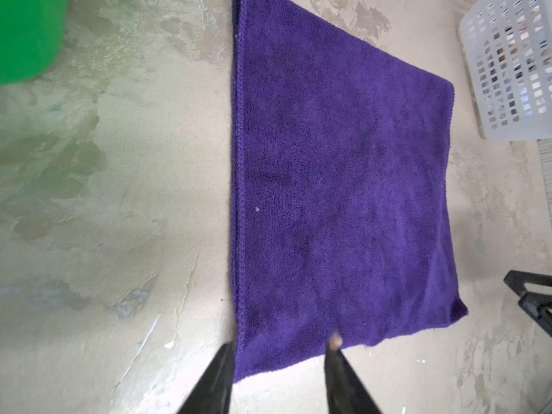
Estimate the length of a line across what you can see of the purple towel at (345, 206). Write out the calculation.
Actual span ≈ 28.8 cm
Opposite edges: (338, 28), (351, 345)
Apparent span = √((351 - 338)² + (345 - 28)²) = 317 px
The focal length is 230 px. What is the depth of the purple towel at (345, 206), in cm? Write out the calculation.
Distance from the camera = focal length · actual span / apparent span = 230 · 28.8 / 317 = 20.9 cm
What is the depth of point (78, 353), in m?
0.125
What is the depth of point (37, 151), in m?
0.128
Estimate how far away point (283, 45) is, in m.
0.211
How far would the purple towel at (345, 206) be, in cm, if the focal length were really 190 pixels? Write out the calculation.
Distance from the camera = focal length · actual span / apparent span = 190 · 28.8 / 317 = 17.3 cm
